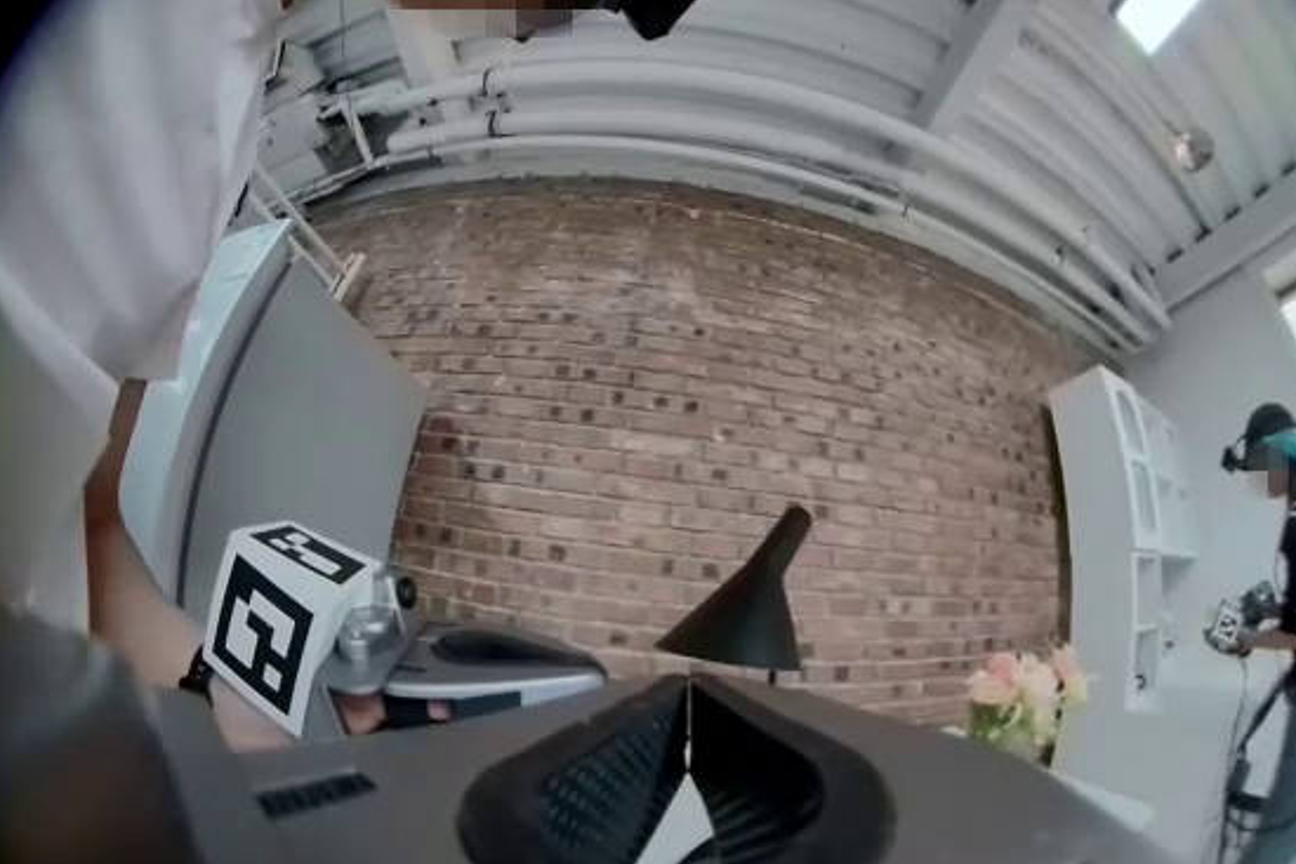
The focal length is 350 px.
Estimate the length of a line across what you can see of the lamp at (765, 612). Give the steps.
Actual size ≈ 9.5 cm
Opposite edges: (730, 578), (797, 644)
Apparent size = √((797 − 730)² + (644 − 578)²) = 94 px
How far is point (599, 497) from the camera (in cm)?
84.1
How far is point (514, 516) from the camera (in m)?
0.805
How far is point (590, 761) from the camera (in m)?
0.062
